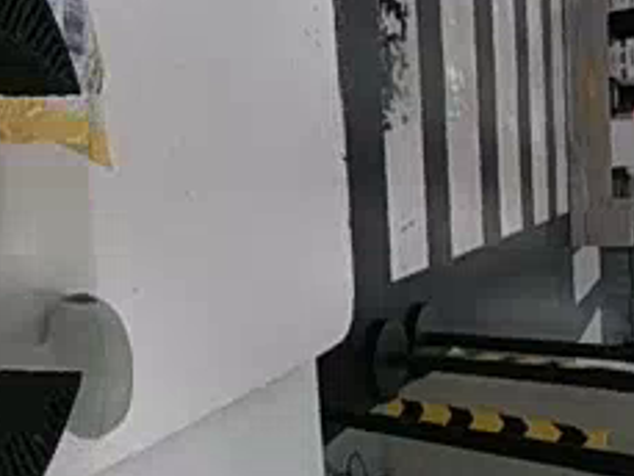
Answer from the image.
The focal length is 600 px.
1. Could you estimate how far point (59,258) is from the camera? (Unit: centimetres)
The camera is 33.2 centimetres from point (59,258).
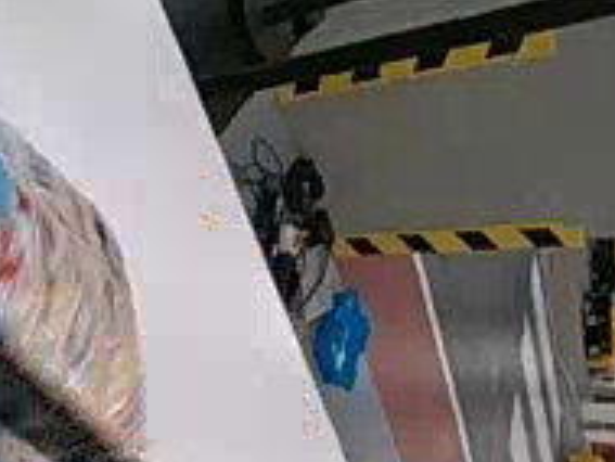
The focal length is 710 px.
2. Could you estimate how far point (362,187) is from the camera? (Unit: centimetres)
The camera is 241.9 centimetres from point (362,187).
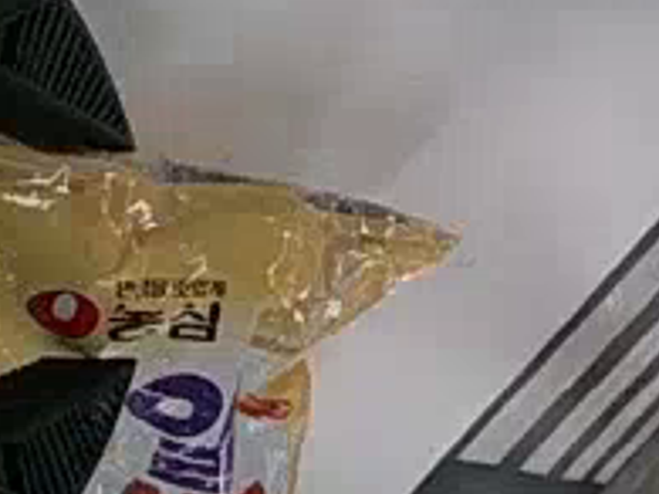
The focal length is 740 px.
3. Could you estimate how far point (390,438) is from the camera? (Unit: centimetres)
The camera is 54.1 centimetres from point (390,438).
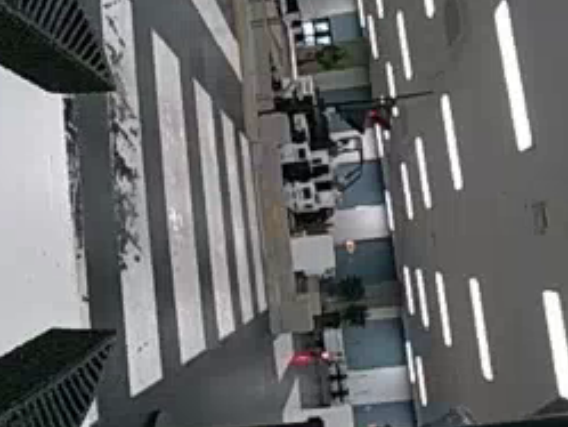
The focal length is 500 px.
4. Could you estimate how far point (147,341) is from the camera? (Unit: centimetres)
The camera is 268.3 centimetres from point (147,341).
